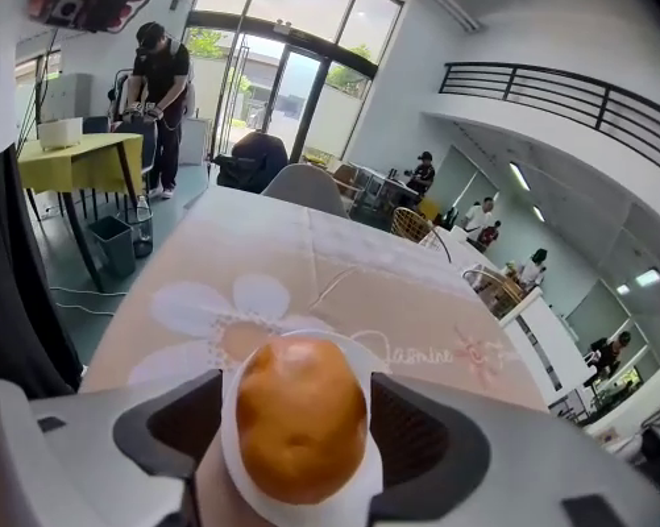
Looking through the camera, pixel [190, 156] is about 2.53 m away.
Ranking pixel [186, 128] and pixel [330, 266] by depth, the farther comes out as pixel [186, 128].
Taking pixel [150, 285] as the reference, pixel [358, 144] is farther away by 3.54 m.
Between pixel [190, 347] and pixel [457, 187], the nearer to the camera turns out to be pixel [190, 347].
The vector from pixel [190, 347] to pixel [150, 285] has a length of 0.08 m.
